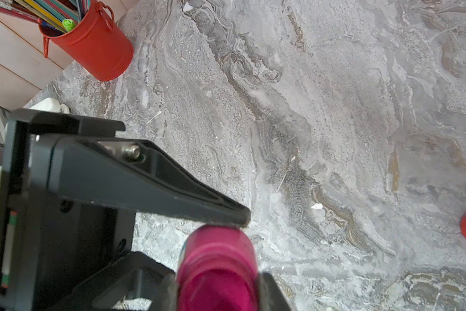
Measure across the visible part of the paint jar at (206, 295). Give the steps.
Physical size ≈ 2.5 cm
Edge pixels: (178, 295), (257, 295)
Size in the image = 257 − 178 = 79 px
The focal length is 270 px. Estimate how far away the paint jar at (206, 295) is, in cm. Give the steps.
Distance from the camera = focal length × physical size ÷ size in the image = 270 × 2.5 ÷ 79 = 8.5 cm
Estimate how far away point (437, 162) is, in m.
0.311
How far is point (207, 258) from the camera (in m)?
0.087
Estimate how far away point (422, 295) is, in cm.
27.7
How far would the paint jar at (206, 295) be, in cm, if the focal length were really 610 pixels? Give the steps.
Distance from the camera = focal length × physical size ÷ size in the image = 610 × 2.5 ÷ 79 = 19.3 cm
